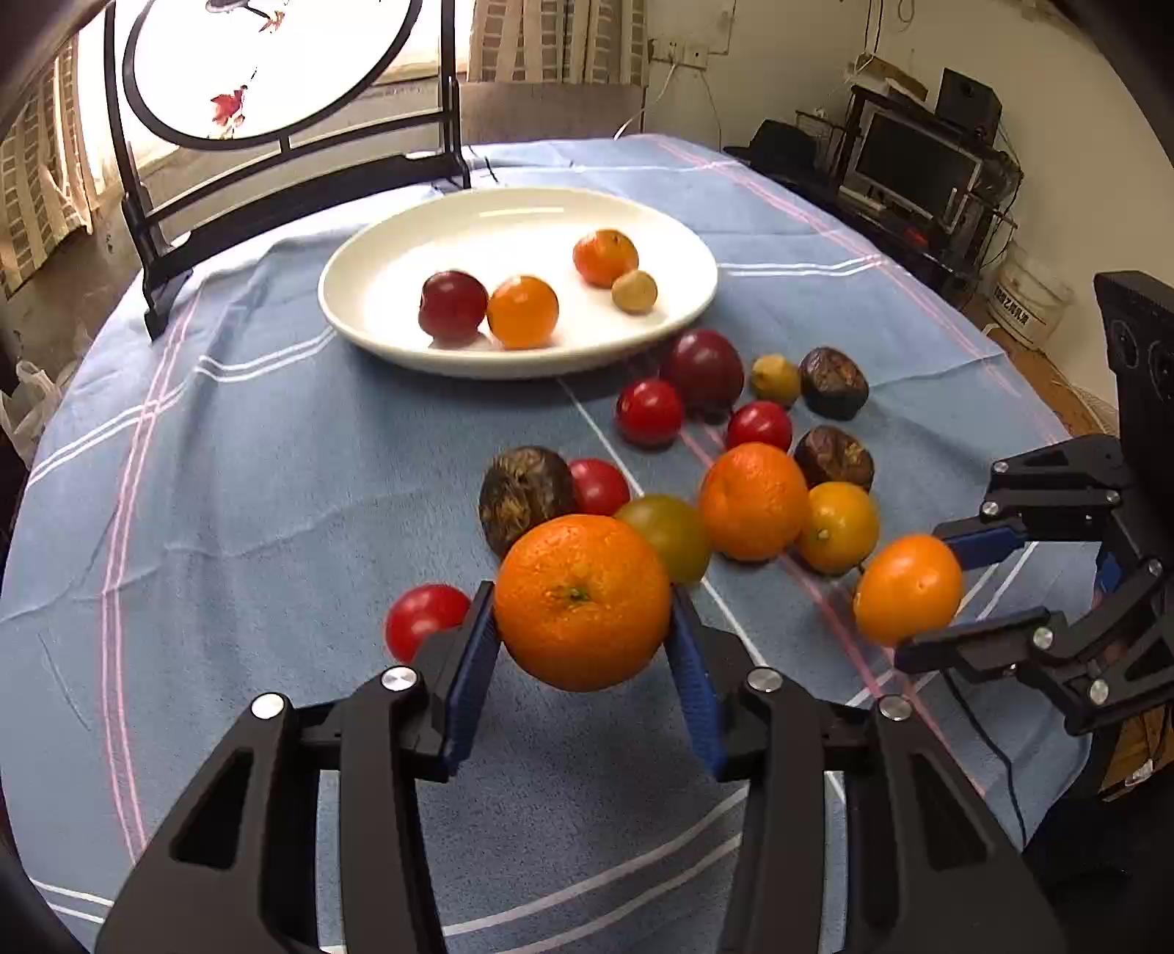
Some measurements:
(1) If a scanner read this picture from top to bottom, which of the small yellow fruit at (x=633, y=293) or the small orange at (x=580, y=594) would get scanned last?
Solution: the small orange
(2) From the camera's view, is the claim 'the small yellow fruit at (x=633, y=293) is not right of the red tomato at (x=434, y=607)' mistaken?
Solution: yes
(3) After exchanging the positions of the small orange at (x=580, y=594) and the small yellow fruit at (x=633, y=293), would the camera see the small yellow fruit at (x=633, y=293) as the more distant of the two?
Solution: no
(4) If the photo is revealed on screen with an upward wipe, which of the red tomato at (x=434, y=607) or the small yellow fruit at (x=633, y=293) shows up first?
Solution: the red tomato
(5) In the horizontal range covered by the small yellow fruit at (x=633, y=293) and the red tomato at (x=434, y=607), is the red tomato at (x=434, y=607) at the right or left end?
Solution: left
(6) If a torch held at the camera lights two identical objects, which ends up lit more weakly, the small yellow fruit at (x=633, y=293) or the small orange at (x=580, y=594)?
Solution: the small yellow fruit
